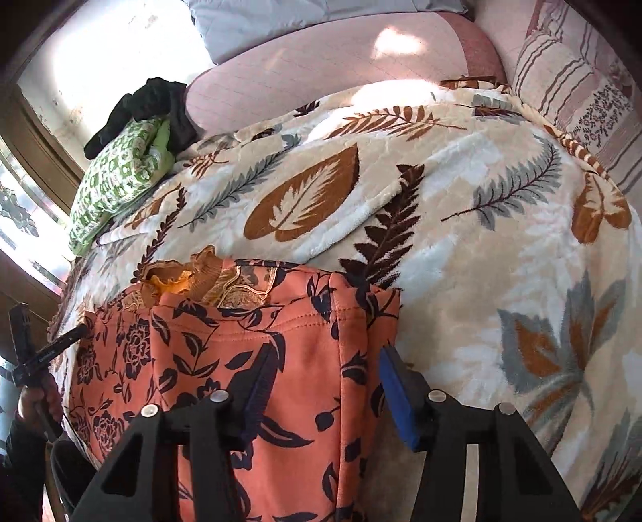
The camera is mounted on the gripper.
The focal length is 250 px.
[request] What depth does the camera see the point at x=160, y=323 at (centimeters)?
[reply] 18.7
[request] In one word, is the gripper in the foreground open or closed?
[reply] Open
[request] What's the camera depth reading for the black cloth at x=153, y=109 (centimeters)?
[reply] 41.4
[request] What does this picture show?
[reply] A black gripper reaches towards an orange floral garment lying on a rumpled leaf-print blanket, with pillows behind it and another hand-held device at the left.
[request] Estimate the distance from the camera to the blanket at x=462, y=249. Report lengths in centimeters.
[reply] 18.3
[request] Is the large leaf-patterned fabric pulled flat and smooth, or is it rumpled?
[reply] It is rumpled, with soft folds and bulges.
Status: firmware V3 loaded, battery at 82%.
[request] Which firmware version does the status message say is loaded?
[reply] Firmware V3
